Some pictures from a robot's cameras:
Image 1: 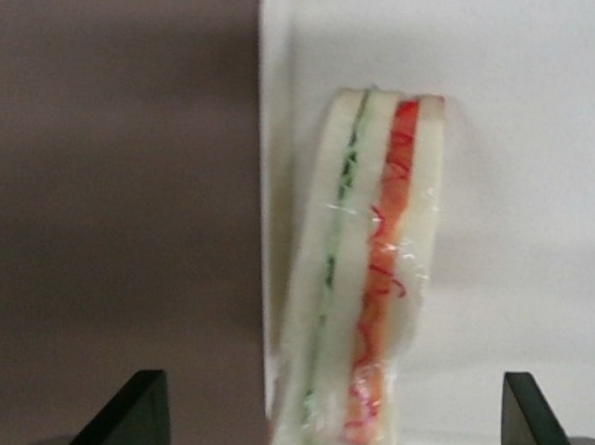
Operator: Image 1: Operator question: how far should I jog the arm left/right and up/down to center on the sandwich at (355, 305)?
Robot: 3 millimetres to the right / 8 millimetres up.
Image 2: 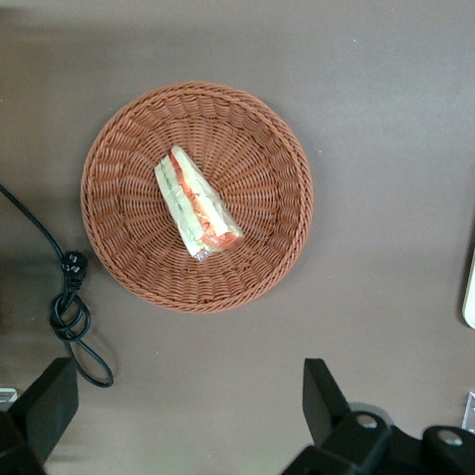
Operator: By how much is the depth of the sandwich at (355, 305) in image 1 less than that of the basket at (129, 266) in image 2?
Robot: 330 millimetres.
